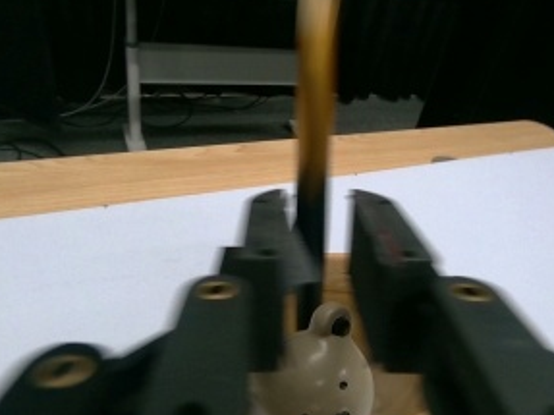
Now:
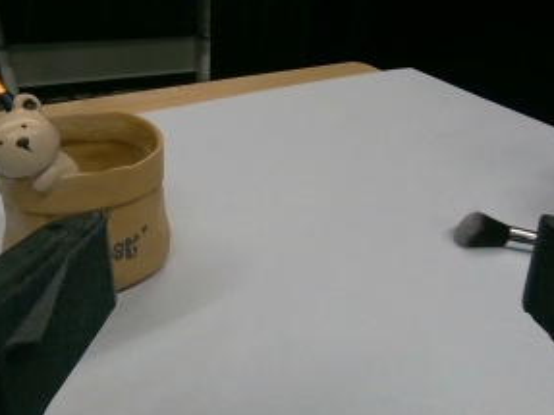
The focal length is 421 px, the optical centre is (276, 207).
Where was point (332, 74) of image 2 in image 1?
[512, 137]
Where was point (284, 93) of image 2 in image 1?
[474, 167]
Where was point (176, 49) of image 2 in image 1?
[293, 61]
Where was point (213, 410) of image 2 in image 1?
out of view
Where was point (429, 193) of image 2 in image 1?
out of view
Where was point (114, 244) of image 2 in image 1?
out of view
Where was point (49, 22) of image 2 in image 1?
[178, 23]
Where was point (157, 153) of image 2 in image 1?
hidden
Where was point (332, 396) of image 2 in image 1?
out of view
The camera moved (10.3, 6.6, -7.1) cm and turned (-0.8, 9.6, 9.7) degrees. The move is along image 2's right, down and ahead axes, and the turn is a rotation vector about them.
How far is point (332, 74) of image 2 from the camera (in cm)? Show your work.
Match in image 1: (512, 137)
Lens distortion: small
Without the rotation = (512, 137) rotated by (0.8, -9.6, -9.7) degrees = (413, 106)
Parallax in x = 413 - 332 = 81 px
Pixels from centre = 413 - 276 = 137 px
Depth = (focal length · move right - pixels from centre · move ahead) / parallax = (421 · 10.3 - 137 · (-7.1)) / 81 = (4336.3 - (-972.7)) / 81 = 5309 / 81 = 65.5 cm
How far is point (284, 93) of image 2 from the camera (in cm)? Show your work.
Match in image 1: (474, 167)
Lens distortion: small
Without the rotation = (474, 167) rotated by (0.8, -9.6, -9.7) degrees = (385, 138)
Parallax in x = 385 - 284 = 101 px
Pixels from centre = 385 - 276 = 109 px
Depth = (focal length · move right - pixels from centre · move ahead) / parallax = (421 · 10.3 - 109 · (-7.1)) / 101 = (4336.3 - (-773.9)) / 101 = 5110.2 / 101 = 50.6 cm
